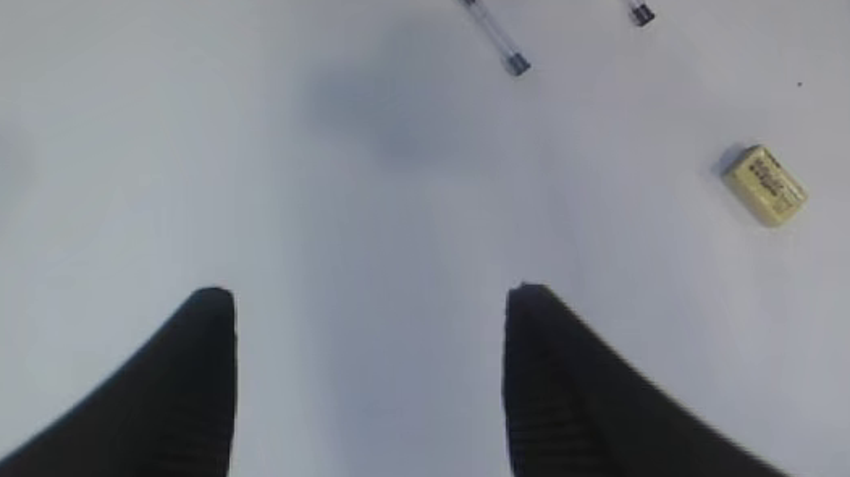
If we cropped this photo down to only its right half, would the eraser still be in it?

Yes.

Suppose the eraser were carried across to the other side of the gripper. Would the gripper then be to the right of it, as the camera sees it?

Yes.

